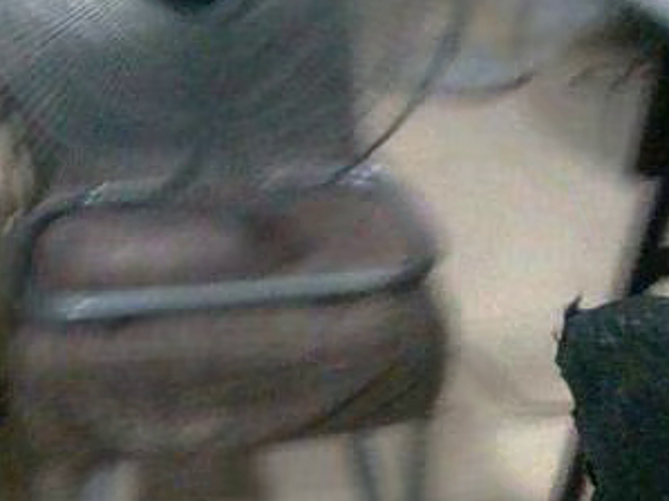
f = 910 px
The distance from the camera to the point at (336, 352) comes out to 0.734 m.
The point at (406, 401) lies at roughly 0.765 m from the camera.
The distance from the point at (336, 352) to the point at (406, 401) is 0.078 m.
Relative to the camera, the point at (412, 298) sits at a depth of 0.762 m.
Relative to the camera, the point at (97, 36) sits at a depth of 0.672 m.
